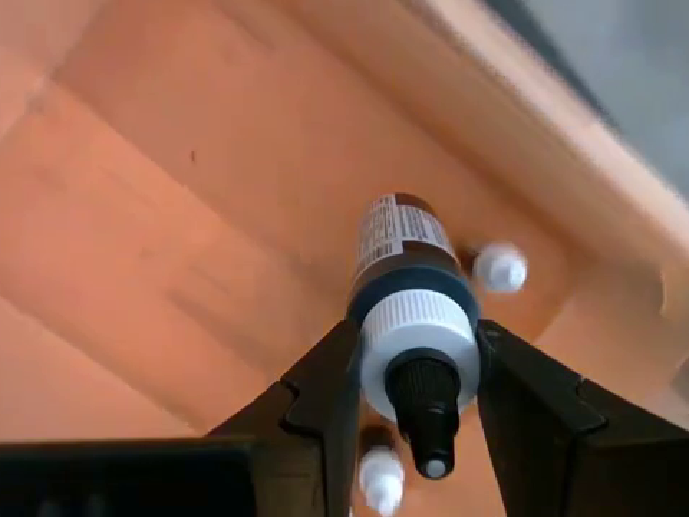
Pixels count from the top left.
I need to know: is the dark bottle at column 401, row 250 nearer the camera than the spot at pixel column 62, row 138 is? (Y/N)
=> Y.
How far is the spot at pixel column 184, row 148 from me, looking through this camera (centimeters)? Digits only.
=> 19.9
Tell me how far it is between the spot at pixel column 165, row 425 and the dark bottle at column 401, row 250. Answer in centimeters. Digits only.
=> 15.5
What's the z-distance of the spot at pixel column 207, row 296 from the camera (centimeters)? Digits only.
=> 20.7
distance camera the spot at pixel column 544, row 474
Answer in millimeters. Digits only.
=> 65
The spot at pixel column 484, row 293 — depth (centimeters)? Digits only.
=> 20.9
